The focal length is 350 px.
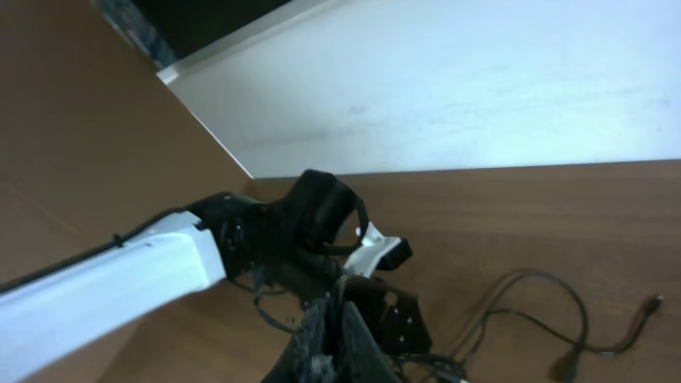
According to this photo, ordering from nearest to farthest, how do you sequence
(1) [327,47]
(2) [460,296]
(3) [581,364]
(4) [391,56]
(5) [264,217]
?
(5) [264,217], (3) [581,364], (2) [460,296], (4) [391,56], (1) [327,47]

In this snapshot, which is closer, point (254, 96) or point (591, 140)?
point (591, 140)

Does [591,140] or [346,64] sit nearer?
[591,140]

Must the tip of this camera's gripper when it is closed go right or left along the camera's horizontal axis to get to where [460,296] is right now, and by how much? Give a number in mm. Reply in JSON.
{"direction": "right", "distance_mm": 177}

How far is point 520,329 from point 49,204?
88.0cm

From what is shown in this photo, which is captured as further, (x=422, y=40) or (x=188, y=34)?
(x=188, y=34)

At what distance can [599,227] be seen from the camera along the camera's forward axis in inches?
18.25

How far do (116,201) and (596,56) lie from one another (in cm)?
94.1

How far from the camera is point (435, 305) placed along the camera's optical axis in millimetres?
506

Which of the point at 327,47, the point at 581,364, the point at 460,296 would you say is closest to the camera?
the point at 581,364

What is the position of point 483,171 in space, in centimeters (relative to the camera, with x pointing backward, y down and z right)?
(-63.7, -3.4, 27.0)

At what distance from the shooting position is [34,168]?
687 mm

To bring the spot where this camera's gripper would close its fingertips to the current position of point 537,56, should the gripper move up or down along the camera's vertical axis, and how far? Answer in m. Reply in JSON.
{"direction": "up", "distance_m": 0.212}

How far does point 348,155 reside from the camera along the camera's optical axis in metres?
0.80

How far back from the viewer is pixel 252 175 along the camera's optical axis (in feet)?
3.58

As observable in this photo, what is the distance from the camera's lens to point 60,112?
0.72 metres

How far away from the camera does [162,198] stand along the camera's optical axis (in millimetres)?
890

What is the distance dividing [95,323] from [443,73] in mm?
523

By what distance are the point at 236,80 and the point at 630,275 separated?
0.76 meters

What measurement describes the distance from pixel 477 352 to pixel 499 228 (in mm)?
197

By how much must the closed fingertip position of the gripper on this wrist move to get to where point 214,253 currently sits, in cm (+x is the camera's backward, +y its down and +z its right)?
(-18.5, 1.7, -10.0)

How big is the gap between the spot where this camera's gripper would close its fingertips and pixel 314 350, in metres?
0.03

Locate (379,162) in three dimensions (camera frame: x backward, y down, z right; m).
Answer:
(-0.767, -0.063, 0.093)

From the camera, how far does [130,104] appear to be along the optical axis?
2.752ft

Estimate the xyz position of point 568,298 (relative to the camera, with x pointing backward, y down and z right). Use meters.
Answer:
(-0.425, 0.134, 0.287)

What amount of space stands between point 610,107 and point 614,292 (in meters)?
0.24

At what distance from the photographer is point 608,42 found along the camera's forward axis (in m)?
0.41
